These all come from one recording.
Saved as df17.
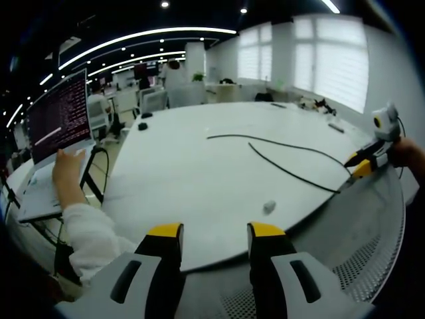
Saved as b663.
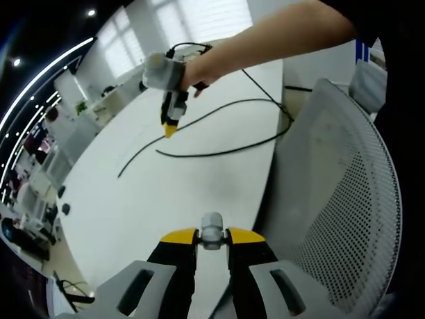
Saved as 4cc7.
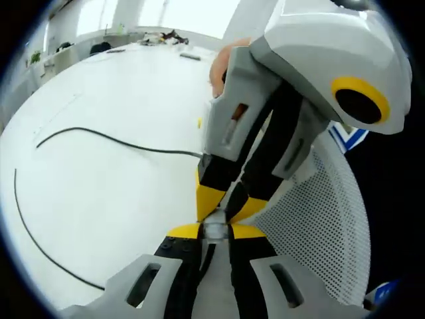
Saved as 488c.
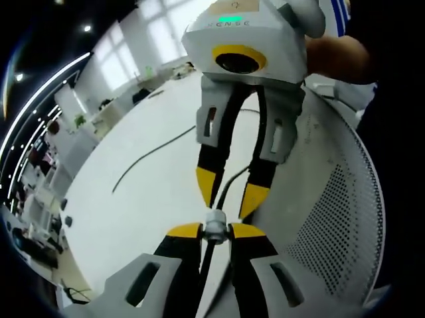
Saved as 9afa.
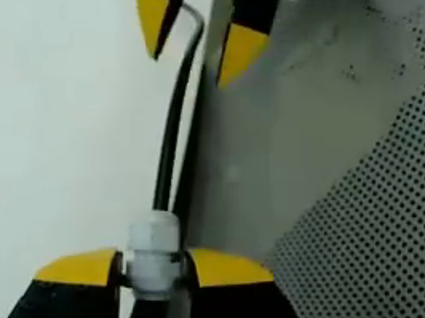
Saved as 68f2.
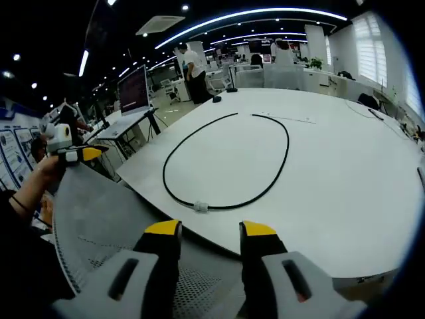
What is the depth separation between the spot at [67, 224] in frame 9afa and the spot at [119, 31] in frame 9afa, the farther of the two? 72 mm.
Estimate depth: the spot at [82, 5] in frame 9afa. 313 mm.
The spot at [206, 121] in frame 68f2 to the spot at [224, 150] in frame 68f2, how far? 313 mm.
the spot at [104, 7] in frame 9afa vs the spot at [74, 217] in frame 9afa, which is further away The spot at [104, 7] in frame 9afa.
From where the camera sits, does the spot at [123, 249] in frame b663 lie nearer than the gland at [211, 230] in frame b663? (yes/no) No.
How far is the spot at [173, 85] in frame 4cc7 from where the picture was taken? 489 mm.
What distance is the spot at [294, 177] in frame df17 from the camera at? 399 mm.
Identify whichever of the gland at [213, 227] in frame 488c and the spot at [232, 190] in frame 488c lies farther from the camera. The spot at [232, 190] in frame 488c.
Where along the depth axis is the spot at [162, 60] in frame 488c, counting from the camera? 2077 mm.
